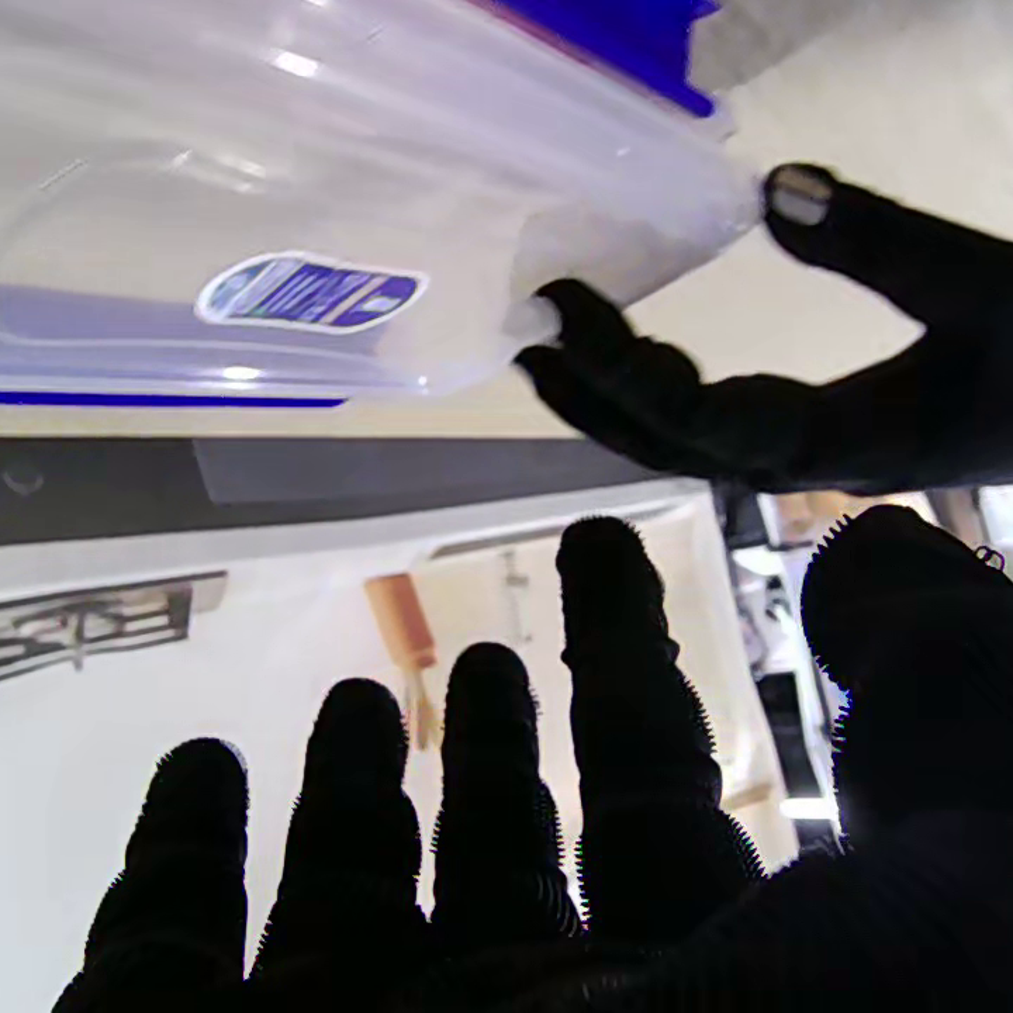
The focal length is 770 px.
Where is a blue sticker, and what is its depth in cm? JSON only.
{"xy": [284, 290], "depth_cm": 17.0}
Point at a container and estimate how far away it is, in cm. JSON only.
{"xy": [66, 199], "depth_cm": 12.2}
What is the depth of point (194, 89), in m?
0.11
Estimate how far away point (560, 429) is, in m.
0.86
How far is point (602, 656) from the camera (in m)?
0.12
